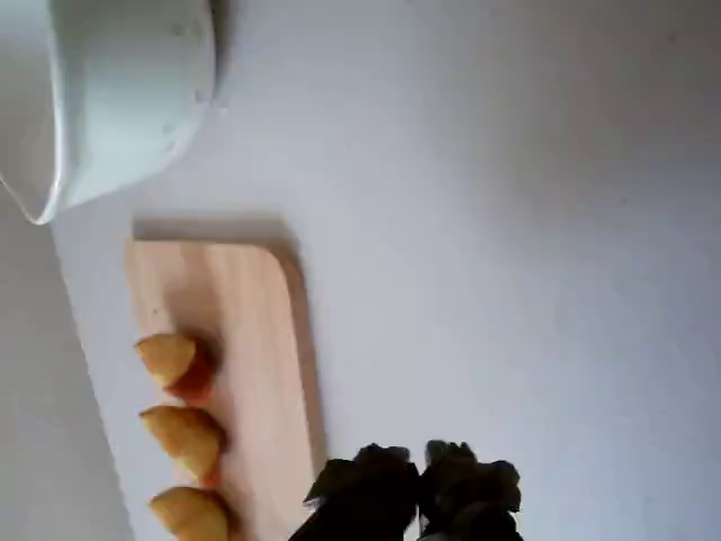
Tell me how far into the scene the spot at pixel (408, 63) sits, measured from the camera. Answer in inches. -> 4.3 in
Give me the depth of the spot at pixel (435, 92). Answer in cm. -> 10.6 cm
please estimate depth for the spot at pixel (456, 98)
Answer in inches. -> 4.0 in
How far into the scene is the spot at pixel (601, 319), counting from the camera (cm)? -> 9.6 cm
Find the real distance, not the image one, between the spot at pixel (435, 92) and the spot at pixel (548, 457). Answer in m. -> 0.108 m
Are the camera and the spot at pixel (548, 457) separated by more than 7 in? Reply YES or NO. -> NO
